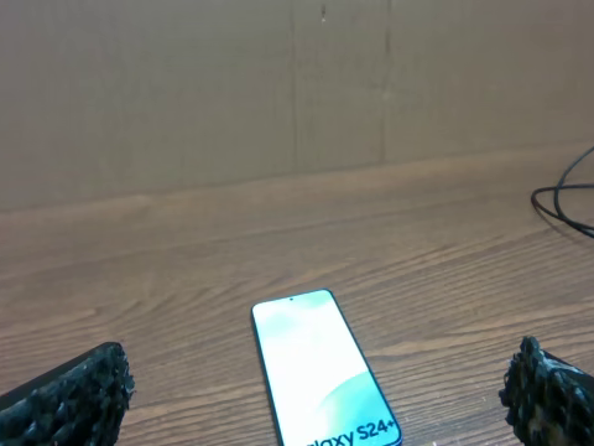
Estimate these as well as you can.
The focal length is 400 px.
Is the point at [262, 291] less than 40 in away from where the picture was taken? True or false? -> True
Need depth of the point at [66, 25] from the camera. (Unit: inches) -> 19.1 in
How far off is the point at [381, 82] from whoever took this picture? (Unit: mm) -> 599 mm
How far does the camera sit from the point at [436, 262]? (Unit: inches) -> 16.4 in
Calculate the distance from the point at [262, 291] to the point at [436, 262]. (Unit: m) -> 0.183 m
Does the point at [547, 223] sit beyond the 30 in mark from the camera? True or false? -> False
